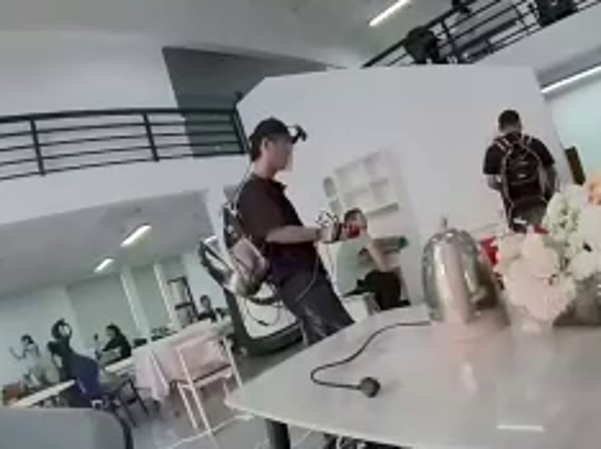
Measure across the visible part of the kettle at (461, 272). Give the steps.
Physical span ≈ 18.6 cm
Opposite edges: (461, 229), (461, 327)
Span in the image = 327 - 229 = 98 px
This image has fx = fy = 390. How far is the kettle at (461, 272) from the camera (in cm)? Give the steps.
Depth = focal length * physical span / span in the image = 390 * 18.6 / 98 = 74.0 cm
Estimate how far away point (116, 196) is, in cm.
444.8
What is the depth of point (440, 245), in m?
0.719
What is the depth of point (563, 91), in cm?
448.1
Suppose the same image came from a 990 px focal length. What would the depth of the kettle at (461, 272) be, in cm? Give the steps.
Depth = focal length * physical span / span in the image = 990 * 18.6 / 98 = 187.9 cm
